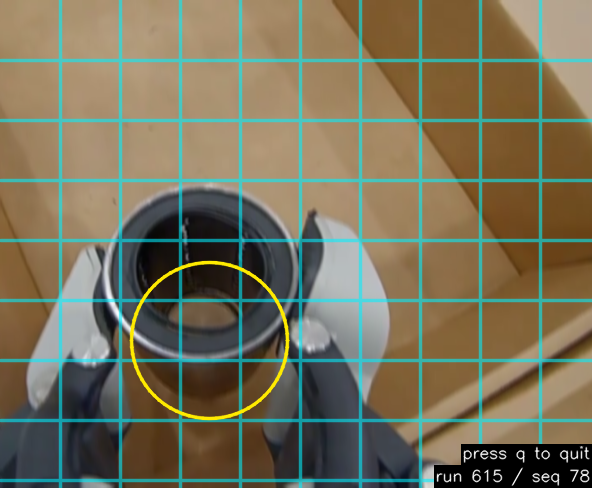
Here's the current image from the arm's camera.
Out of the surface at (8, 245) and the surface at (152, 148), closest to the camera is the surface at (8, 245).
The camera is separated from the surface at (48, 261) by 0.165 m.
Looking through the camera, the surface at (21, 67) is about 0.182 m away.
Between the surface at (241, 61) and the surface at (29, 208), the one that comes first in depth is the surface at (29, 208).
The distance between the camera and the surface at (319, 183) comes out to 0.194 m.
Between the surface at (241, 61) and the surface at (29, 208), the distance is 0.128 m.
